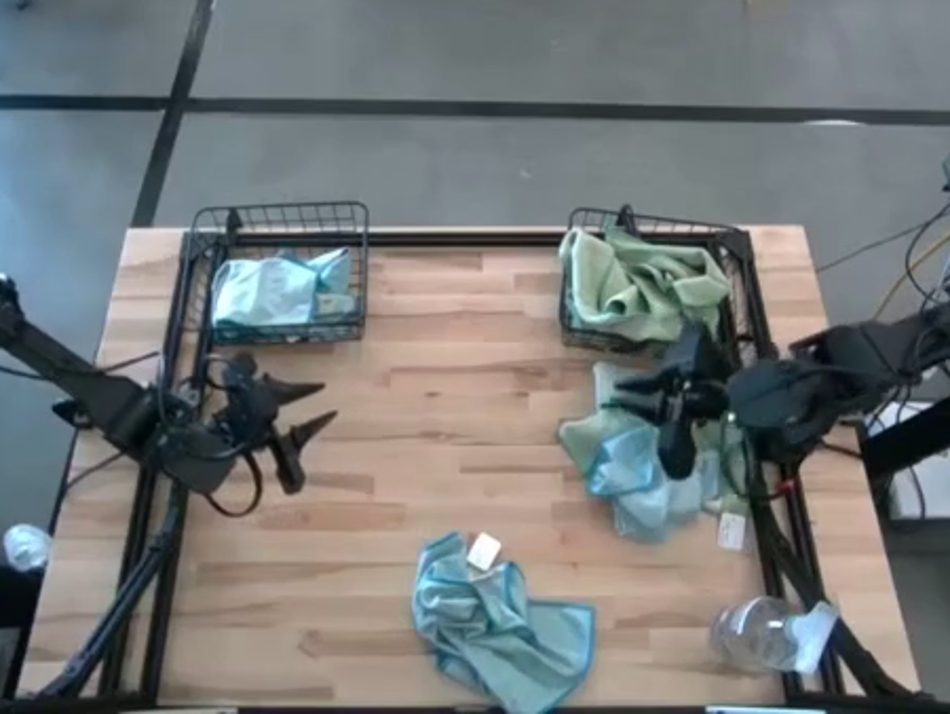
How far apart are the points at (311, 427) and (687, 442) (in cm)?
43.6
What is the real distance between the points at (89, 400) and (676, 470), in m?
0.625
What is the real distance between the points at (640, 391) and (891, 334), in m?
0.252
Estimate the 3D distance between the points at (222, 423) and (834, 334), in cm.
66.0
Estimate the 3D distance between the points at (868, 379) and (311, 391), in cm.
61.7
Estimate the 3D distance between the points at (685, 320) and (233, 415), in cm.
52.8
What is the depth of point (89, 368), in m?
0.739
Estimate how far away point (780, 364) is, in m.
0.599
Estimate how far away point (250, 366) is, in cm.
82.4
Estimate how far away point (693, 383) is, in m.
0.650
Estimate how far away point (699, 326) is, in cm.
75.5
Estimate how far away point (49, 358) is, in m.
0.730
